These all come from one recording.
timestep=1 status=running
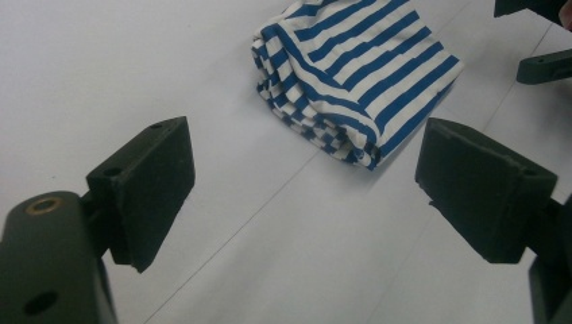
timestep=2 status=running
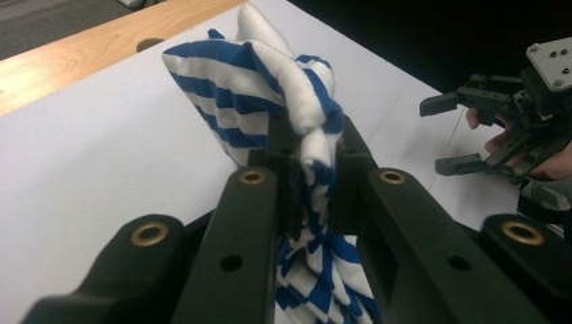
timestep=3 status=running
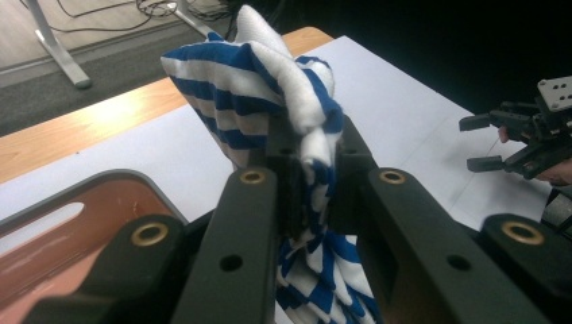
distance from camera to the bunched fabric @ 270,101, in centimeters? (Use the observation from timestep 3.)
10.9
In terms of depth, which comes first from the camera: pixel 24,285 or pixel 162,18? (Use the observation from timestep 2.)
pixel 24,285
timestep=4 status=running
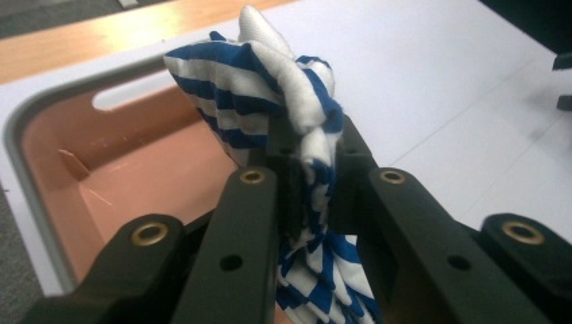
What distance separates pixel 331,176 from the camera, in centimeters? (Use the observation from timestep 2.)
8.6
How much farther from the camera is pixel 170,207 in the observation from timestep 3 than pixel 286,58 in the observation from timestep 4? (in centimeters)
15.3
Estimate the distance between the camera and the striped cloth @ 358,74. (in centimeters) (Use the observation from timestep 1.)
22.2
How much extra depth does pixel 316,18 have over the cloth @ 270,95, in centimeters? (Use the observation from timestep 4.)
34.8
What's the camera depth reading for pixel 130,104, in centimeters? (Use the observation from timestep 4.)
26.2
